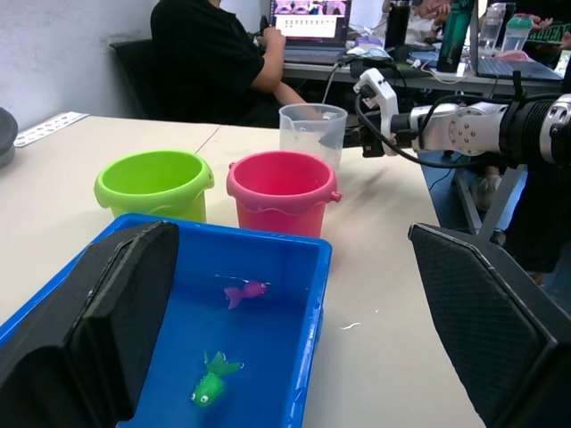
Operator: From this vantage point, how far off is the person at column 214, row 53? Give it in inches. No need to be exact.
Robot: 38 in.
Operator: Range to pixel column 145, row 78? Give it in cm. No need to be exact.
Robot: 96 cm.
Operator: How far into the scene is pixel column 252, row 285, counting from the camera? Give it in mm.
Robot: 314 mm.
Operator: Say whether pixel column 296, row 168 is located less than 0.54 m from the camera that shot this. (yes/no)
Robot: Yes.
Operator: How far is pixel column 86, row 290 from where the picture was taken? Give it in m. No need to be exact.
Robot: 0.06 m.
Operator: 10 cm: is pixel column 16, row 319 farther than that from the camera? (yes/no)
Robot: Yes.
